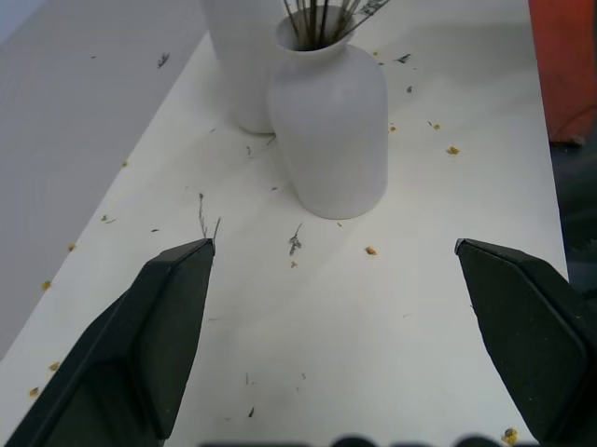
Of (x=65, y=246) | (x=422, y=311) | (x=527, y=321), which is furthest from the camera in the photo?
(x=65, y=246)

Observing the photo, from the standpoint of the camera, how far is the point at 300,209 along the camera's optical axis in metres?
0.305

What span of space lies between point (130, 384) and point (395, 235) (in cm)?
23.8

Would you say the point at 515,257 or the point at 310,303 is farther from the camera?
the point at 310,303

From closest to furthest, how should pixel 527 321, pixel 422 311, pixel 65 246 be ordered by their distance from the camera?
pixel 527 321 → pixel 422 311 → pixel 65 246

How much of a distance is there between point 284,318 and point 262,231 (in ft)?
0.251

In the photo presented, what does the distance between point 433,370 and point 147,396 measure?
0.199 meters

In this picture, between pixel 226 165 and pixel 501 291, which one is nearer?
pixel 501 291

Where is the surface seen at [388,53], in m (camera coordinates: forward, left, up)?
(0.391, -0.098, 0.186)

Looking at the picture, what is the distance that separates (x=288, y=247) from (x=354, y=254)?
5.1 centimetres

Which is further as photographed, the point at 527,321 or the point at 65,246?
the point at 65,246

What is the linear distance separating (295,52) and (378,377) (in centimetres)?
19.5

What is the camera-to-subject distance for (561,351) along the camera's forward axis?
0.064 metres

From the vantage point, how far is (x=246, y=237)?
30.1 cm

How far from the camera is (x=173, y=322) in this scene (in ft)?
0.239

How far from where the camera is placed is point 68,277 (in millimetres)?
316

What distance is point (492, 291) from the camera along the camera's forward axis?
0.276 ft

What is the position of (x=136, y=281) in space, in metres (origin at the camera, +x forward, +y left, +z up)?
(0.073, 0.032, -0.011)

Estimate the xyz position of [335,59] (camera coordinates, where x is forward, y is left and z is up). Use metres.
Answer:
(0.200, -0.021, 0.092)

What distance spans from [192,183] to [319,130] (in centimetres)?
17.1

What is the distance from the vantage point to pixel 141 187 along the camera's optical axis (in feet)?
1.173

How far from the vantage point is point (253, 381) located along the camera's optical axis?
0.240 meters

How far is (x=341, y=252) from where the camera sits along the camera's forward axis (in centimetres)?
27.7
